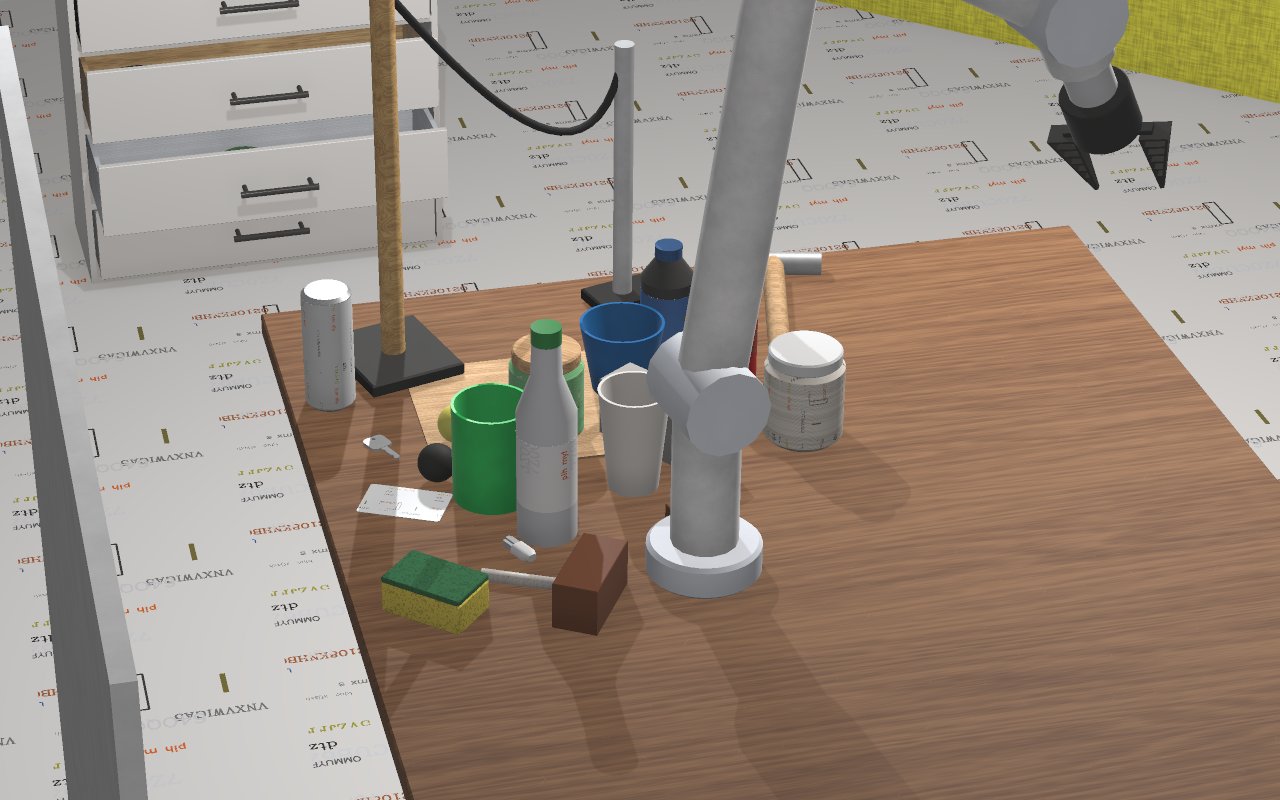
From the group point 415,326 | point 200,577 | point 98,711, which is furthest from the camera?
point 200,577

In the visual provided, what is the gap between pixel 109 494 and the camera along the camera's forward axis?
461.0 cm

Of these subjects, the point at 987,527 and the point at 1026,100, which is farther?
the point at 1026,100

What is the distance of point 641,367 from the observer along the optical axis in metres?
3.214

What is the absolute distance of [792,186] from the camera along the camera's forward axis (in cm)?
552.7

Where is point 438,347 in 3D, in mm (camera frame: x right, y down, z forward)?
(-218, -57, 3347)

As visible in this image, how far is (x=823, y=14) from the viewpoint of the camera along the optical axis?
244.05 inches

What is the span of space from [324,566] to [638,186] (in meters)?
1.318

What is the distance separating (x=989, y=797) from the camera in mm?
2702

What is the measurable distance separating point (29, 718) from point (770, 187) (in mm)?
1740

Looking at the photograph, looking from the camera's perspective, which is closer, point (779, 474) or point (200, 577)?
point (779, 474)

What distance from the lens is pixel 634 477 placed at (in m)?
3.107

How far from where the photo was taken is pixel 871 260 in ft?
11.716

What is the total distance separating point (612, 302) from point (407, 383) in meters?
0.235

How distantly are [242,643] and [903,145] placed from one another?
75.39 inches

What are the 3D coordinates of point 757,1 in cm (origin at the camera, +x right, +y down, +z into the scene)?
(10.3, -34.9, 270.9)

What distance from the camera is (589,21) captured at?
615.6cm
